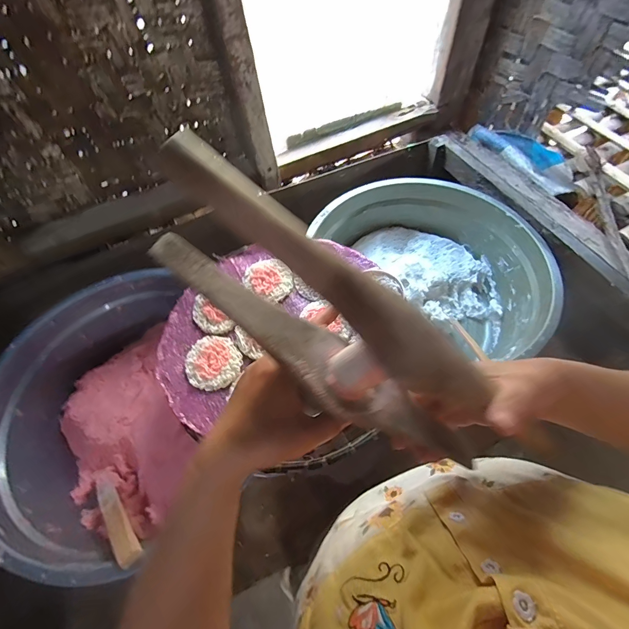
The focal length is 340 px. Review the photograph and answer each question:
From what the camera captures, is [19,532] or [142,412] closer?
[19,532]

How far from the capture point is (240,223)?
165 mm

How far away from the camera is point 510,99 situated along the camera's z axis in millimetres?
742

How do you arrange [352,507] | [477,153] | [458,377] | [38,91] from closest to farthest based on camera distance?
[458,377] < [352,507] < [38,91] < [477,153]

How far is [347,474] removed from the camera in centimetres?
58.2

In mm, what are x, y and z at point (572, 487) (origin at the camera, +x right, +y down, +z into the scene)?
(194, 129, 251)

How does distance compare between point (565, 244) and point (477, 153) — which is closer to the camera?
point (565, 244)

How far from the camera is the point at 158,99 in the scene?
0.617 metres

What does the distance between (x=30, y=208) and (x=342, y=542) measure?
2.644 ft

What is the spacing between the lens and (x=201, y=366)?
1.518 ft

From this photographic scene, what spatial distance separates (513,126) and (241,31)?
2.054ft

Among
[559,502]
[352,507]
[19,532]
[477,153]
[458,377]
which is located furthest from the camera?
[477,153]

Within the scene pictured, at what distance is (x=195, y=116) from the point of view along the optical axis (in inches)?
26.12

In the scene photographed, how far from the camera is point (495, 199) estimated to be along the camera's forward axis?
630 millimetres

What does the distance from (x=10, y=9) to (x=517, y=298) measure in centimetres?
88.9

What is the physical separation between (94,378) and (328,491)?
1.461 ft

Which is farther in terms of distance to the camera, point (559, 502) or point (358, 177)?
point (358, 177)

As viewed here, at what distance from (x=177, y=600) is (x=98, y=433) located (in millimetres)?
424

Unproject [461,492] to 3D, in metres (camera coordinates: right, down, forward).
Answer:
(0.124, 0.150, 0.283)

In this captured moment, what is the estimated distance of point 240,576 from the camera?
497mm

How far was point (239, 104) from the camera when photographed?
591mm

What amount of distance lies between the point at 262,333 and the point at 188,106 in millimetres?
628

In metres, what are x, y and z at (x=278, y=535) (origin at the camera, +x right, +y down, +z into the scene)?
(-0.054, 0.339, 0.521)
